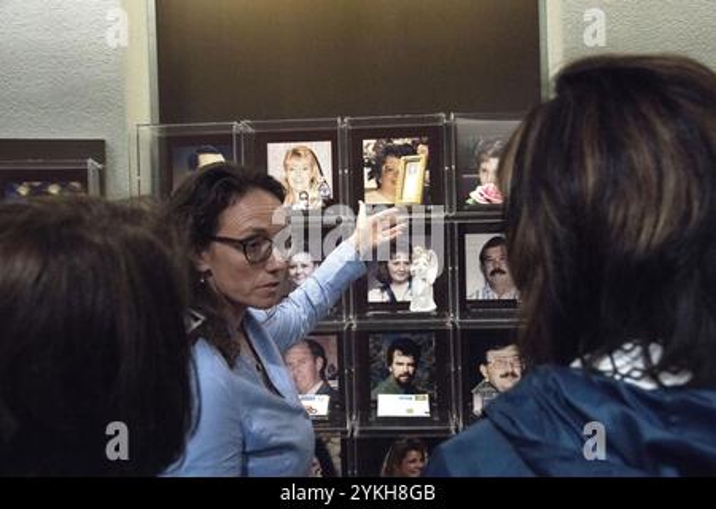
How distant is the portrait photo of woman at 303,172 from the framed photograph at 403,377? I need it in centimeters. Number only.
52.3
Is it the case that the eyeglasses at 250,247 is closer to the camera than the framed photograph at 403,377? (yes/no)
Yes
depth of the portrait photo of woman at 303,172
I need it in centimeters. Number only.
270.9
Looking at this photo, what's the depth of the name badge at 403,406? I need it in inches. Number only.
105.6
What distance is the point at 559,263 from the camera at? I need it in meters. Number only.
1.561
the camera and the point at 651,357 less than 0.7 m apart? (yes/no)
No
